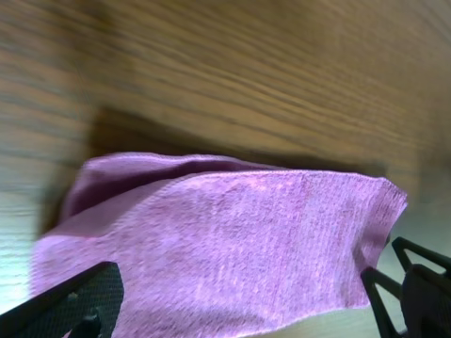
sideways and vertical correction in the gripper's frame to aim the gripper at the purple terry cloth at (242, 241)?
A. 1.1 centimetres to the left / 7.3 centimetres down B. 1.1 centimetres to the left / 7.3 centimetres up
A
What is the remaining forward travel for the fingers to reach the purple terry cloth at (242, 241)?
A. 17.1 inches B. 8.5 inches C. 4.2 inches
C
